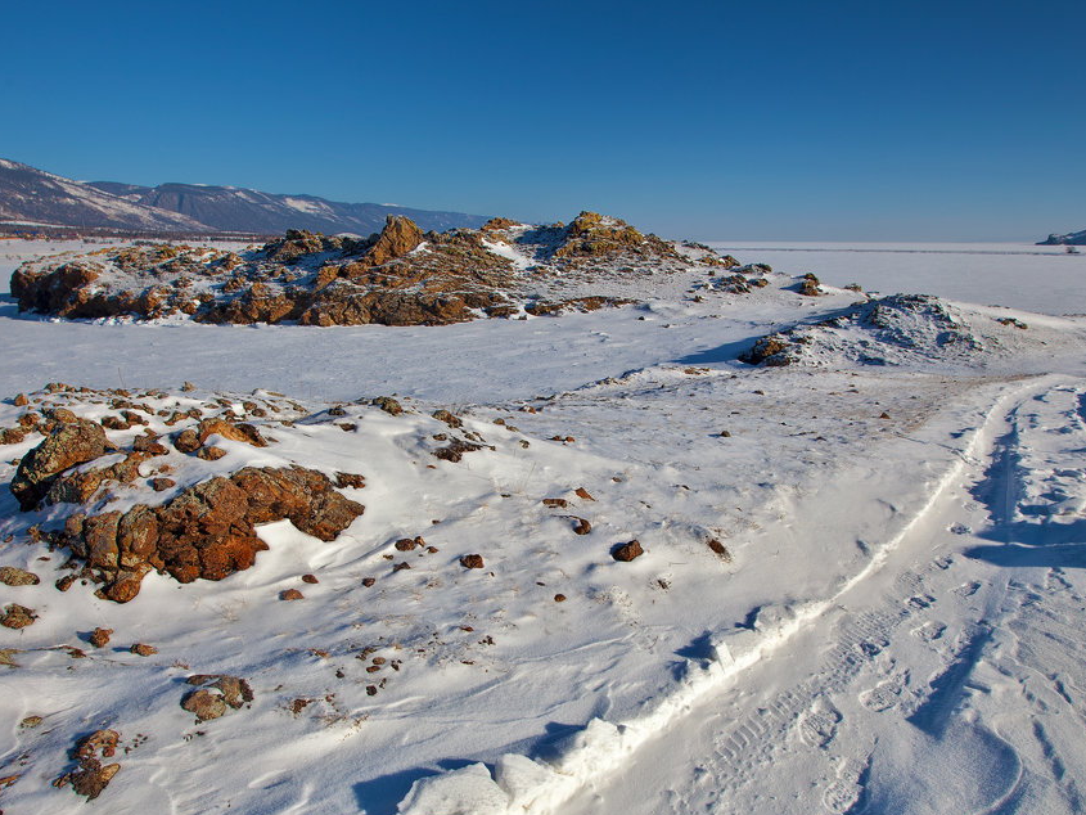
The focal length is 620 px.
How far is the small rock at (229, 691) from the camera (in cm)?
298.6
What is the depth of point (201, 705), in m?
2.863
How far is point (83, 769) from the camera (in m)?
2.488
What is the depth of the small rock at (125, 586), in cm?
365.6
